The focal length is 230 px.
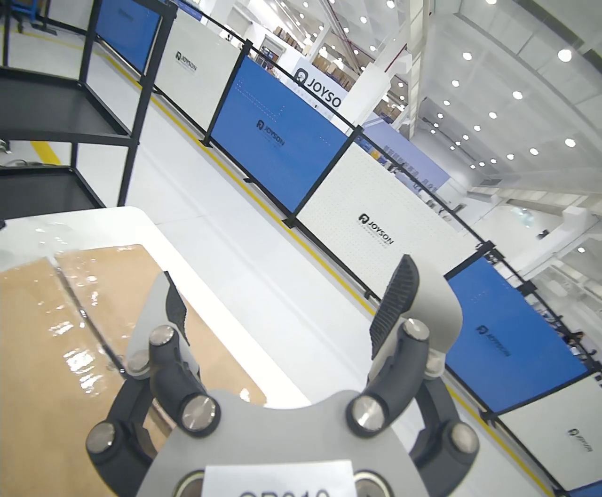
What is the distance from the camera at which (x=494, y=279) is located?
6.058 feet

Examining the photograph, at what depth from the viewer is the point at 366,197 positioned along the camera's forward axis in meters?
2.161

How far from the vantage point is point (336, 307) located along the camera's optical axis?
1.892 metres

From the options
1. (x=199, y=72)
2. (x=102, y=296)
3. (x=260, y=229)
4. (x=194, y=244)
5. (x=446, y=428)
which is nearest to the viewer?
(x=446, y=428)

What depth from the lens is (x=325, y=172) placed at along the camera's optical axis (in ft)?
7.469

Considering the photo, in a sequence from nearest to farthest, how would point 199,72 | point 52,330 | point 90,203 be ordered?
point 52,330
point 90,203
point 199,72

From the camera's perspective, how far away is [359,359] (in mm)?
1615

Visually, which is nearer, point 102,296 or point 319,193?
point 102,296

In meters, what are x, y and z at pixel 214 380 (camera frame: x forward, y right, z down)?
(0.277, -0.097, 0.159)

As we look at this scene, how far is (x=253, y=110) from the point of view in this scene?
7.998 feet

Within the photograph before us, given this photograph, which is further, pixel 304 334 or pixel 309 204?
pixel 309 204

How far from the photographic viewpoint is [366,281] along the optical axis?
2.376 meters

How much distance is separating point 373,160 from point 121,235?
2.056 metres

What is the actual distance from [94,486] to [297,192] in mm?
2461

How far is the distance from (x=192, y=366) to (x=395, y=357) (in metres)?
0.069

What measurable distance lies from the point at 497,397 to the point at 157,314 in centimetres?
314.2

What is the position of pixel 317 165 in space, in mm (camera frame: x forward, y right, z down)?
(2306, 235, -858)

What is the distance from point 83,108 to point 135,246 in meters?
0.598

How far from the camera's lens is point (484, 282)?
1.886 m

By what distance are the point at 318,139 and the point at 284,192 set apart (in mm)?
671

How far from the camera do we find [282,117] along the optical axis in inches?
91.38

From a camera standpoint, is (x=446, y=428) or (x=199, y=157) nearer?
(x=446, y=428)

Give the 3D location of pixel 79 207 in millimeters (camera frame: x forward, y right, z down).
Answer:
(751, -741, -148)
